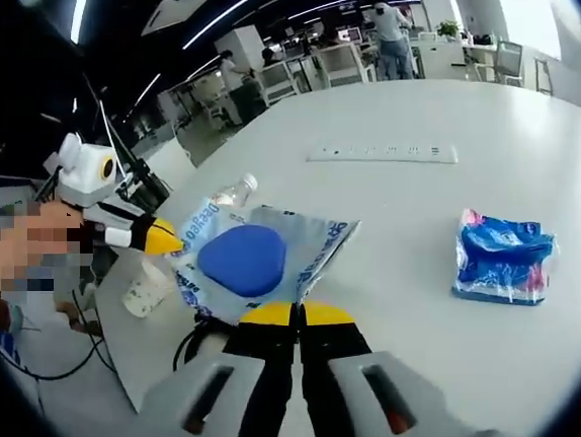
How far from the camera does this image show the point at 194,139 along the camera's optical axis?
4.33 metres

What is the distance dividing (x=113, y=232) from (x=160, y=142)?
9.393 feet

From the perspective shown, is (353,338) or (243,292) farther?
(243,292)

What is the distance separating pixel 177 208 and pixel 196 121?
5011mm

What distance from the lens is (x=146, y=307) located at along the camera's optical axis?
266 mm

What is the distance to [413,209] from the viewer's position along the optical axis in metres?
0.25

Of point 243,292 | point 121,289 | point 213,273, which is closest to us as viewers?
point 243,292

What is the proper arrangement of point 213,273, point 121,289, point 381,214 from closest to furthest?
point 213,273, point 381,214, point 121,289

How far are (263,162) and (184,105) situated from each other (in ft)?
18.00

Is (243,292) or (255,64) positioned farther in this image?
(255,64)

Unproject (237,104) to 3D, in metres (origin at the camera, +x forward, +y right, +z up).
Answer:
(3.364, -0.961, 2.017)

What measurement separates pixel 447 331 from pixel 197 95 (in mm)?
5795

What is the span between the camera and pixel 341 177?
1.143 feet

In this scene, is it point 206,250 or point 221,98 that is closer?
point 206,250

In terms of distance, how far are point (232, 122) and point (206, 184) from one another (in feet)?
13.37

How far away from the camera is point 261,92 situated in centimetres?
251.9

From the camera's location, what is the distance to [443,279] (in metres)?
0.17

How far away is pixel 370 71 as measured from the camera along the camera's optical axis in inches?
73.42

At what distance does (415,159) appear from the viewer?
12.05 inches

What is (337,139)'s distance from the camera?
0.45 metres

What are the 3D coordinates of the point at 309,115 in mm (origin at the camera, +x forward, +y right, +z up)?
(639, 61, 336)

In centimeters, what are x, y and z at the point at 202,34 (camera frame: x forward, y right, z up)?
(356.3, -226.4, 459.0)

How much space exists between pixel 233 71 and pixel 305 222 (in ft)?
12.12
